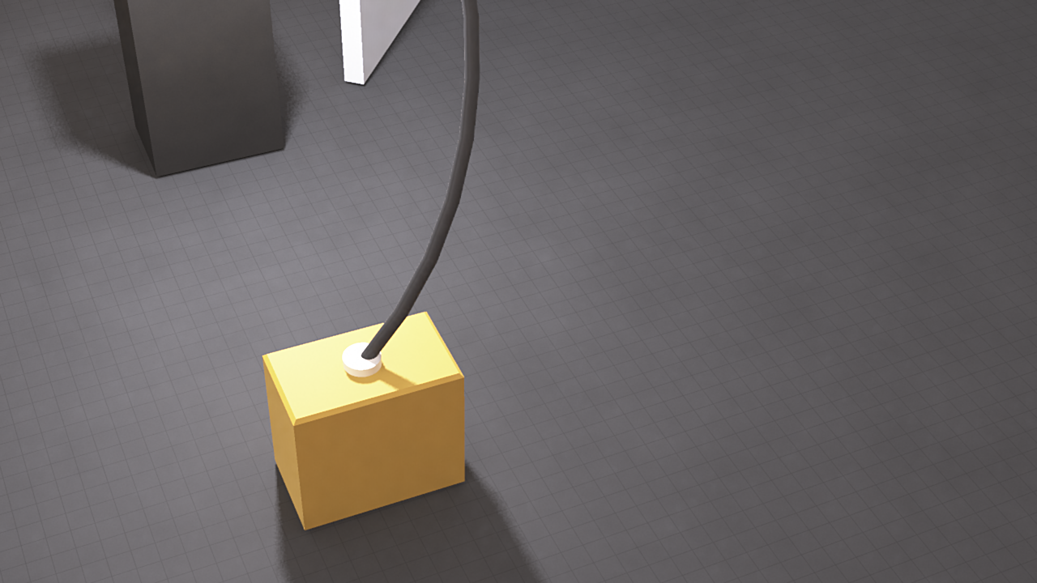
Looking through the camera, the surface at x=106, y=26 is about 1125 mm away.
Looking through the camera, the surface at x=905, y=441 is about 826 mm away.
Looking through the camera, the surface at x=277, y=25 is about 1131 mm away.
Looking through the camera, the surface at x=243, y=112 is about 982 mm away.
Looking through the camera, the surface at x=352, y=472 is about 756 mm away.
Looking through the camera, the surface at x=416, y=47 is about 1112 mm away.
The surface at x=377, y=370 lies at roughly 745 mm from the camera.
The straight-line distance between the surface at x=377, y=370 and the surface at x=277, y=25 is 464 mm.
